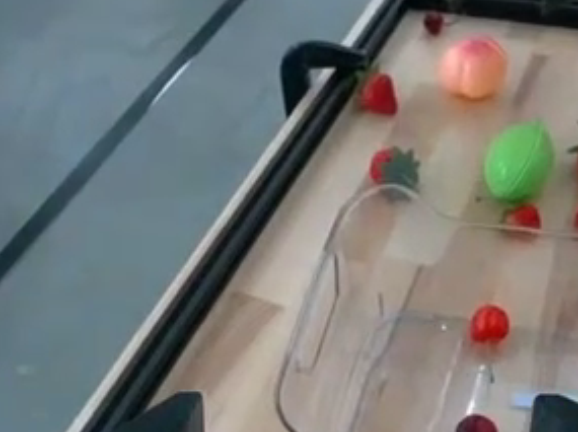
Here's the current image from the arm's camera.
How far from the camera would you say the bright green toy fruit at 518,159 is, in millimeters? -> 477 mm
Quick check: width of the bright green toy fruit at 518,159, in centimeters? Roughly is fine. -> 5 cm
